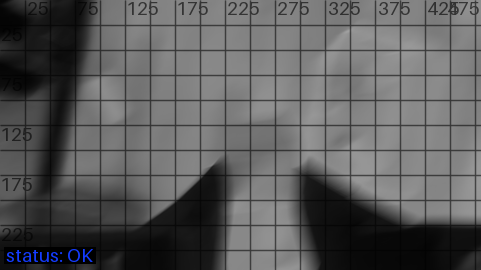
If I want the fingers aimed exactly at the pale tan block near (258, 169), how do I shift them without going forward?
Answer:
0.4 centimeters left, then 1.2 centimeters up.
